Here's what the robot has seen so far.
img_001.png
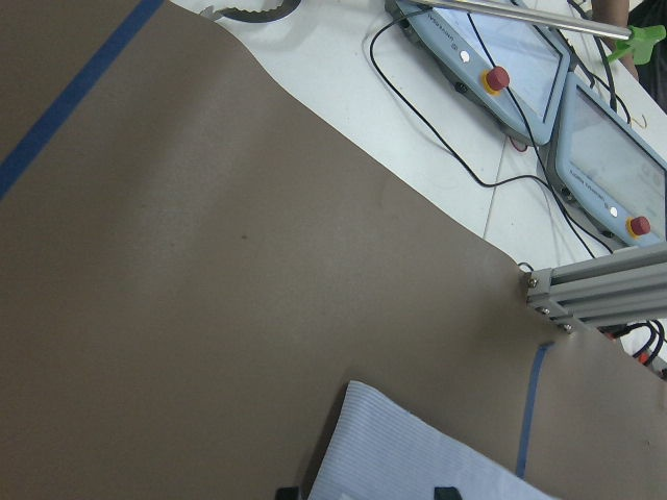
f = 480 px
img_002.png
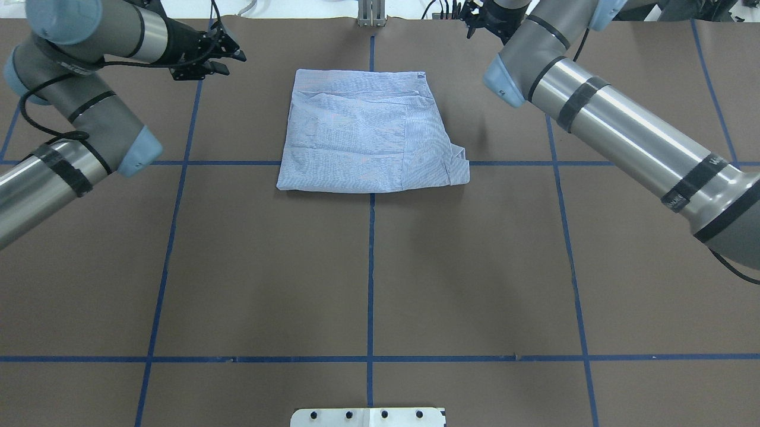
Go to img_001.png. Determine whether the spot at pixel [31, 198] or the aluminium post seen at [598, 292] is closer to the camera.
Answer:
the spot at pixel [31, 198]
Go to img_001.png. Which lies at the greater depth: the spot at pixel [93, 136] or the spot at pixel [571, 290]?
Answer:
the spot at pixel [571, 290]
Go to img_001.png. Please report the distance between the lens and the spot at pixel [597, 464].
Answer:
436 mm
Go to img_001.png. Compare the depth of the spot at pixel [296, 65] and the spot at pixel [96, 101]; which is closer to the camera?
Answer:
the spot at pixel [96, 101]
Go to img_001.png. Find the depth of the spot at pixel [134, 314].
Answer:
255 mm
